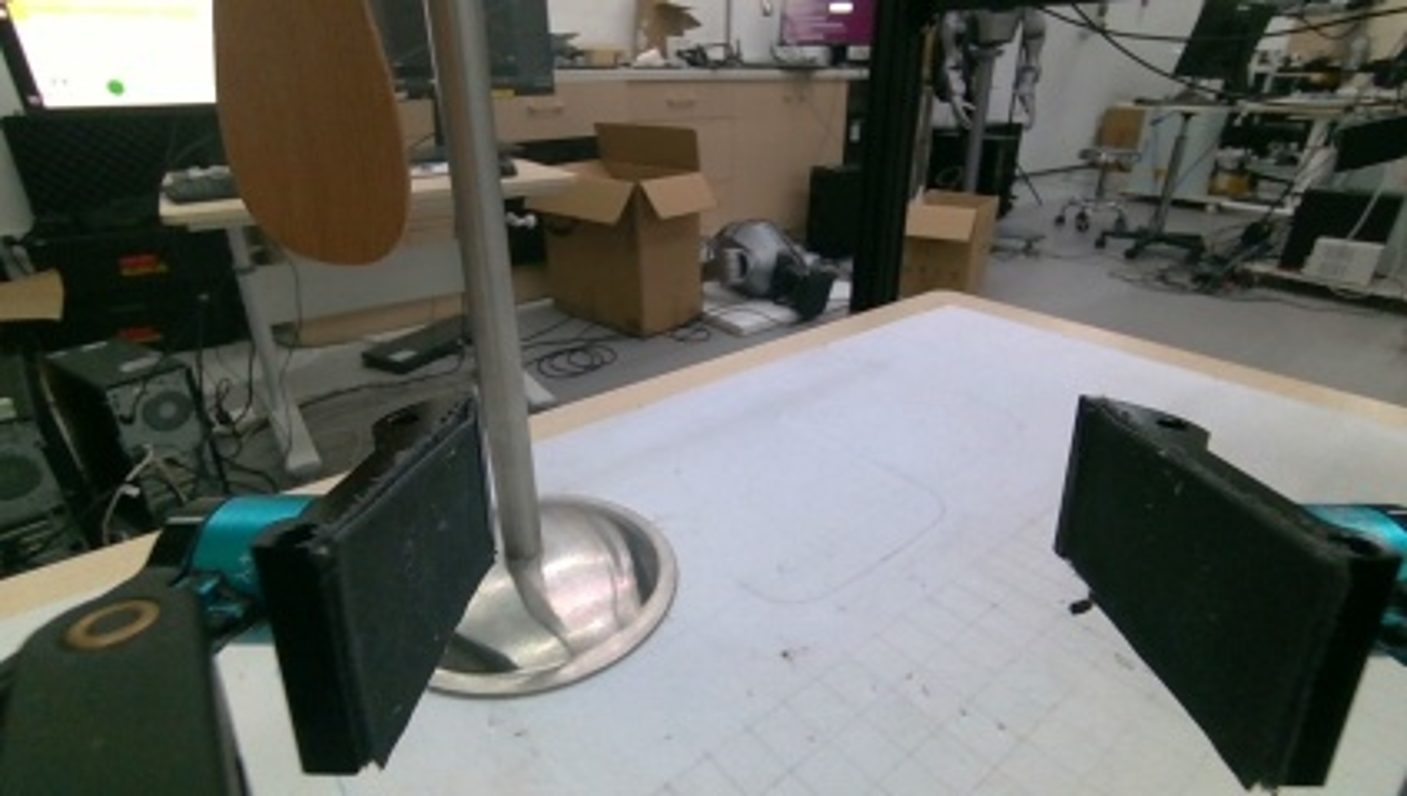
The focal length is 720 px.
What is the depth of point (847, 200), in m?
3.30
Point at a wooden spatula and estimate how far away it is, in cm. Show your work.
Pixel: (310, 124)
Opposite edges: (223, 132), (399, 132)
Span in the image = 399 - 223 = 176 px
Actual span ≈ 6.3 cm
Distance = focal length × actual span / span in the image = 720 × 6.3 / 176 = 25.8 cm
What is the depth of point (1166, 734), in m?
0.28
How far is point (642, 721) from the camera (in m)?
0.28
